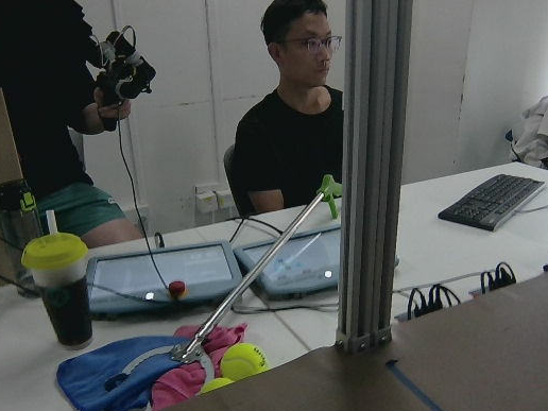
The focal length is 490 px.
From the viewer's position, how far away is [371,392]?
21.70 inches

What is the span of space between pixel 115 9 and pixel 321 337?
1.865m

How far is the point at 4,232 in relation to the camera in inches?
36.83

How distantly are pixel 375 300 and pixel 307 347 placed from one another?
0.757 ft

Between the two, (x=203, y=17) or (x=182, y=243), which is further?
(x=203, y=17)

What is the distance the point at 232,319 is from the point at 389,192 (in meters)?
0.430

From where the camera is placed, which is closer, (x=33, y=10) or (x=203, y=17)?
(x=33, y=10)

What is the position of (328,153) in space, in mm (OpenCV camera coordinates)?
(166, -158, 1505)

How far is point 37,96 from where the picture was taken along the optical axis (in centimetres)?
115.8

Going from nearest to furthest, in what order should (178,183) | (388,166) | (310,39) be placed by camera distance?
(388,166)
(310,39)
(178,183)

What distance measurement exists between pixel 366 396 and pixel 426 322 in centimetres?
17.8

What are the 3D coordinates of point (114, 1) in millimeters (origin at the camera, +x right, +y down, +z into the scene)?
(-679, -867, 2135)

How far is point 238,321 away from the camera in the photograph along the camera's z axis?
85.5 centimetres

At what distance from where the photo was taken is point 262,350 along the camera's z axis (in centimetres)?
77.8

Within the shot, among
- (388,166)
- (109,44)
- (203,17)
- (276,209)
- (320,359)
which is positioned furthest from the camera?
(203,17)

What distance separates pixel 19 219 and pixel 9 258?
4.23 inches

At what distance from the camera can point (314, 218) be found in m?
1.254

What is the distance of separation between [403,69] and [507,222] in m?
0.886

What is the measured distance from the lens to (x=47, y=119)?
119.8cm

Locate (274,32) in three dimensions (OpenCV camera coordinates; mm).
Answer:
(2, -477, 1382)

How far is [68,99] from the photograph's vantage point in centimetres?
120.4

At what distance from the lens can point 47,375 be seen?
74.4 cm

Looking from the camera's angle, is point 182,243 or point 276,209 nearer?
point 182,243
